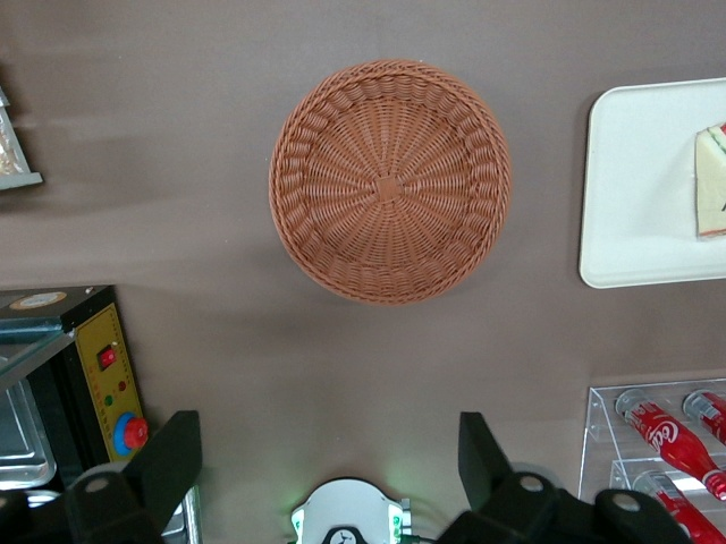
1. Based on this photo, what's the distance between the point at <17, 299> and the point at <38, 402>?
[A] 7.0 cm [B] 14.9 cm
B
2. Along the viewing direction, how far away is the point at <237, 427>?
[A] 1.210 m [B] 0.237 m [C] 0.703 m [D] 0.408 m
C
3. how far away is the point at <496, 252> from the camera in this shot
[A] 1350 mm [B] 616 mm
B
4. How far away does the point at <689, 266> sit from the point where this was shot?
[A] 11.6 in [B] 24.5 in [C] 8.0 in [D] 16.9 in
B
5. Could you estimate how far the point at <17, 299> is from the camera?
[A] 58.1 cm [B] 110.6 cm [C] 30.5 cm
A
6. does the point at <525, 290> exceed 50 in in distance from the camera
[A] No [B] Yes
A
